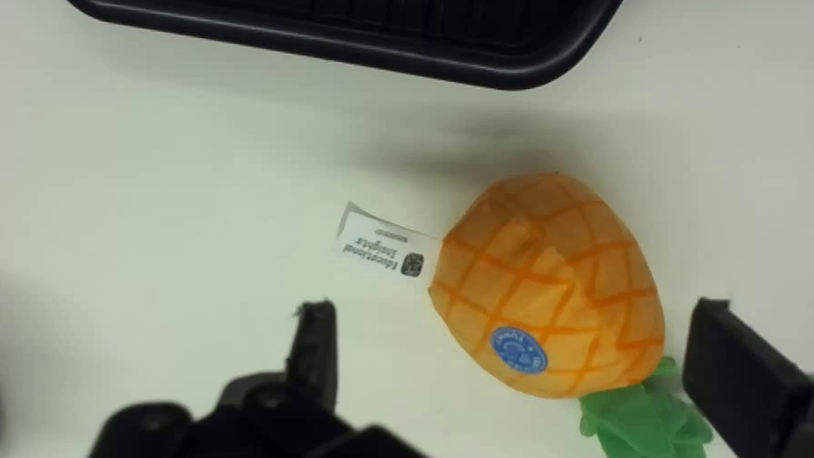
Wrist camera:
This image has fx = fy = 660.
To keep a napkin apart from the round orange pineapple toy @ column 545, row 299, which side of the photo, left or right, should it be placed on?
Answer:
left
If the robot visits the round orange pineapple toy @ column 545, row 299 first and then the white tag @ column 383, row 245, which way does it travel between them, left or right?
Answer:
left
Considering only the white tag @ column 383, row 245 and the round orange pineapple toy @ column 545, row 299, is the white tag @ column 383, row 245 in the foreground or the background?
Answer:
the background
